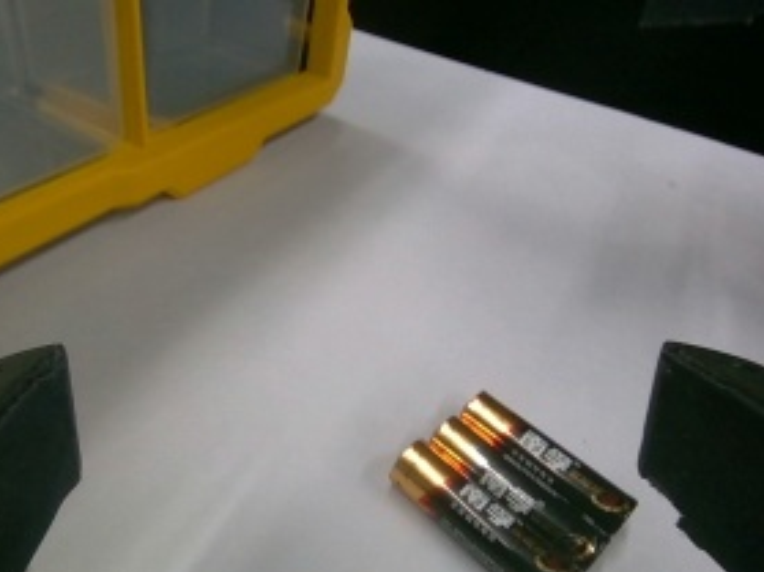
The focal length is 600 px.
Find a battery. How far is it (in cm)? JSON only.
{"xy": [535, 570], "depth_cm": 13.9}
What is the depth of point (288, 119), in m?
0.293
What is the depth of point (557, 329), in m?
0.219
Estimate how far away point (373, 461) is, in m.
0.169
